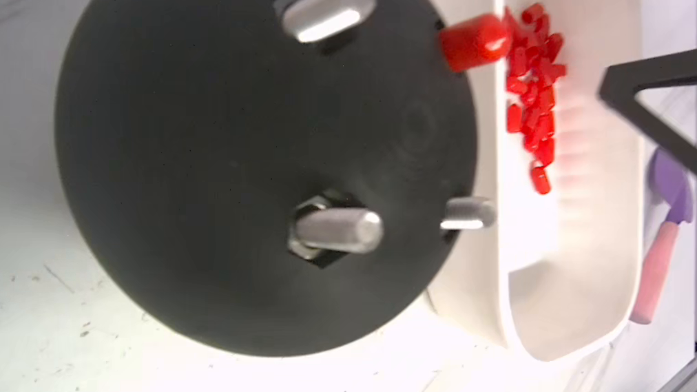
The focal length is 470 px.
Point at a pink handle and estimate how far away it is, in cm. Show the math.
Location: (661, 249)
Edge pixels: (640, 323), (667, 222)
Size in pixels = √((667 - 640)² + (323 - 222)²) = 105 px
Actual size ≈ 10.4 cm
Distance from the camera = focal length · actual size / size in pixels = 470 · 10.4 / 105 = 46.6 cm
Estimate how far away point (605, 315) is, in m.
0.313
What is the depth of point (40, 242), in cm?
15.6
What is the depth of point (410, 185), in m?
0.113
